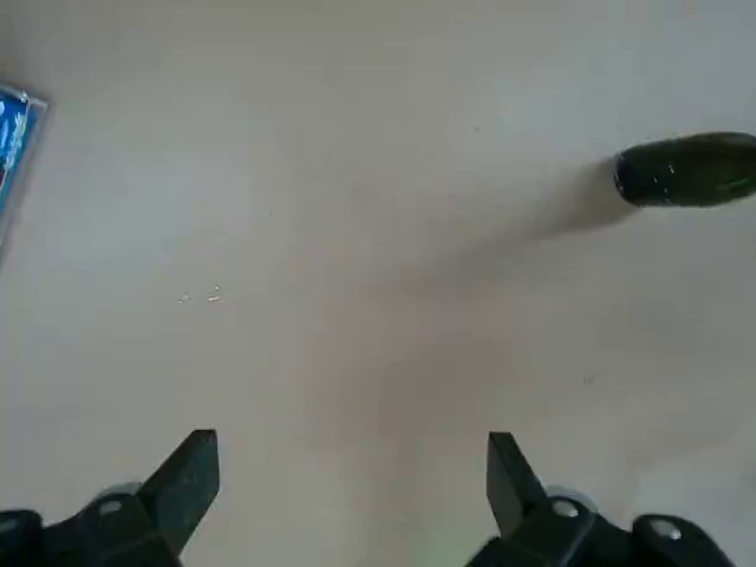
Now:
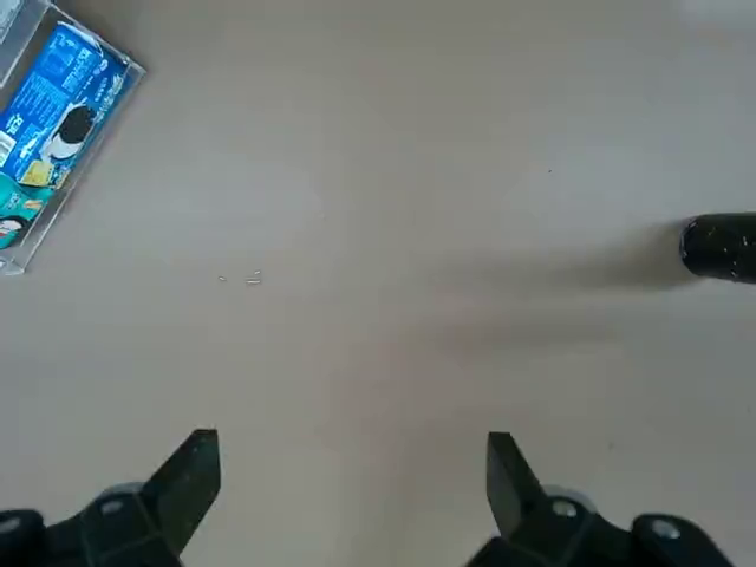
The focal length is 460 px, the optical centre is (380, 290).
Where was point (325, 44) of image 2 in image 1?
[233, 43]
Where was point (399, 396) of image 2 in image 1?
[381, 377]
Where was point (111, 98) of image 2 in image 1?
[18, 140]
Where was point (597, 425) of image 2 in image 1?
[569, 364]
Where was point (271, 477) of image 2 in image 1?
[273, 480]
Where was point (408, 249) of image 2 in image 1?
[360, 235]
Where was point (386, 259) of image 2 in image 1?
[341, 249]
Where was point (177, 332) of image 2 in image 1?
[148, 363]
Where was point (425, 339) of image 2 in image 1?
[394, 318]
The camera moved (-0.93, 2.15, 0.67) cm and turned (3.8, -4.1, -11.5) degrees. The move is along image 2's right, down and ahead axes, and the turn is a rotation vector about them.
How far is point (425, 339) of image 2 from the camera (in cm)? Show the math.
Same point in image 1: (394, 318)
Lens distortion: small
With the camera's turn undone = (394, 318) rotated by (-3.8, 4.1, 11.5) degrees = (418, 354)
Parallax in y = 354 - 339 = 15 px
Pixels from centre = 354 - 290 = 64 px
Depth = (focal length * move down - pixels from centre * move ahead) / parallax = (460 * 2.15 - 64 * 0.67) / 15 = (989 - 42.88) / 15 = 946.12 / 15 = 63.1 cm
